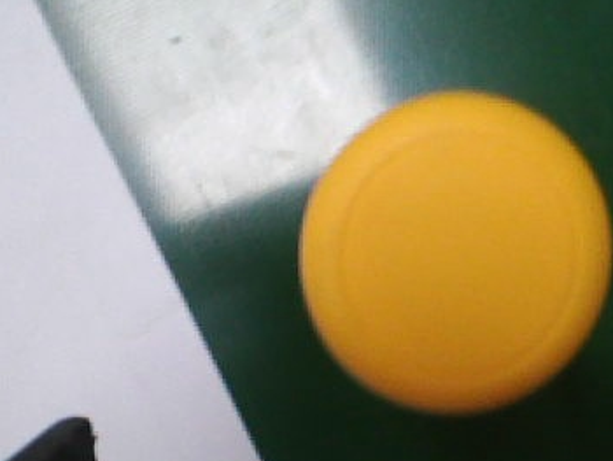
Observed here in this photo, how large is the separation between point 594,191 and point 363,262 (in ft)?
0.10

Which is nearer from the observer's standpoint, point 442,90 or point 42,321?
point 442,90

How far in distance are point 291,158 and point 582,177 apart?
8.7 cm

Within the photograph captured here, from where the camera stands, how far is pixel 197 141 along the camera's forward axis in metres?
0.18

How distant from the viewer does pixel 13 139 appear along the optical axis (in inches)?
10.14

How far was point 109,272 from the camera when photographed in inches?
10.11

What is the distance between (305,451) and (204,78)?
0.266ft

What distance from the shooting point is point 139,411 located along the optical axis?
0.26m

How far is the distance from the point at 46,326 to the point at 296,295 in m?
0.11

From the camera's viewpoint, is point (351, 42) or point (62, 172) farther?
point (62, 172)

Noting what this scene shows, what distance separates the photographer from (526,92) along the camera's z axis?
0.580 feet

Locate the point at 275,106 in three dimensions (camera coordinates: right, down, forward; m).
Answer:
(-0.006, -0.026, 0.181)

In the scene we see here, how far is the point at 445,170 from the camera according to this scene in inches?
4.00

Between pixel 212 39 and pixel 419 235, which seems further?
pixel 212 39

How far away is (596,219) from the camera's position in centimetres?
10.2

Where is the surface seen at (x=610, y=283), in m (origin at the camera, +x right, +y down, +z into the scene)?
(0.064, 0.011, 0.177)

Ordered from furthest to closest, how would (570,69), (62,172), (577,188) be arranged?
(62,172)
(570,69)
(577,188)

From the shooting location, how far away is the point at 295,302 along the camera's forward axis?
18.2cm

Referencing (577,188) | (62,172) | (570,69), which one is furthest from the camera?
(62,172)

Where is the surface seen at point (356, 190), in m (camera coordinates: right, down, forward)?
(0.006, -0.005, 0.103)

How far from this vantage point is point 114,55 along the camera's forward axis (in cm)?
18.3
